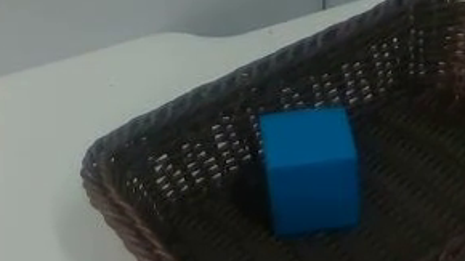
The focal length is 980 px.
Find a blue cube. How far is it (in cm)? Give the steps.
Location: (308, 144)
Endpoints: (304, 111), (319, 231)
Size in the image = √((319 - 304)² + (231 - 111)²) = 121 px
Physical size ≈ 6.8 cm
Distance from the camera = focal length · physical size / size in the image = 980 · 6.8 / 121 = 55.1 cm
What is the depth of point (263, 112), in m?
0.587
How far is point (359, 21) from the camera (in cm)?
60.1
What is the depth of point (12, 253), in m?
0.594
